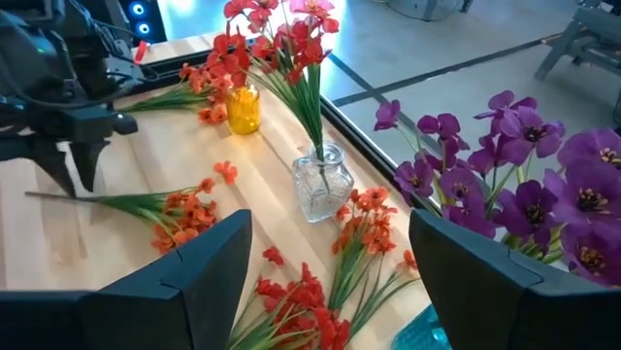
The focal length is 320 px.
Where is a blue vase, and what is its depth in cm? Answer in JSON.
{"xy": [421, 335], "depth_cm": 30.3}
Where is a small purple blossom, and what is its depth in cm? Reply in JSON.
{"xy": [386, 115], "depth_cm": 26.3}
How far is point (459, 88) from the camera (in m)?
2.37
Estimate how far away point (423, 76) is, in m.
2.44
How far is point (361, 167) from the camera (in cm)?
56.6
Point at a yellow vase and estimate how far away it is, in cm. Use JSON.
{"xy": [243, 98], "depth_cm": 54.9}
